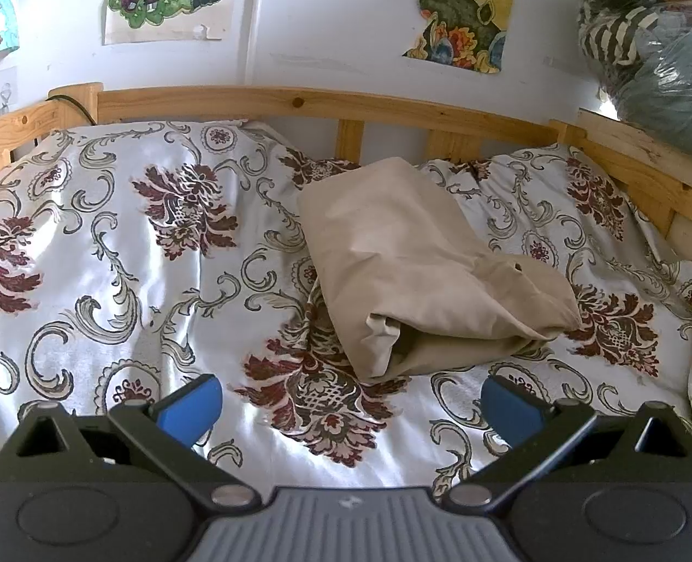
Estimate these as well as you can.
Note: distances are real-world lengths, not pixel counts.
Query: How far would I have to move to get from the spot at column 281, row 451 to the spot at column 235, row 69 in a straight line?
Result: 71.2 cm
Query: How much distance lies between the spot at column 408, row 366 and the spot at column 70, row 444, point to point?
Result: 34.1 cm
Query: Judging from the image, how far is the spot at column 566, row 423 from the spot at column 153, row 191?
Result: 51.3 cm
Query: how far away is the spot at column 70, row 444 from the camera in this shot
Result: 6.4 cm
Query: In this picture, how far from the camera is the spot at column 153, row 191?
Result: 46.9 cm
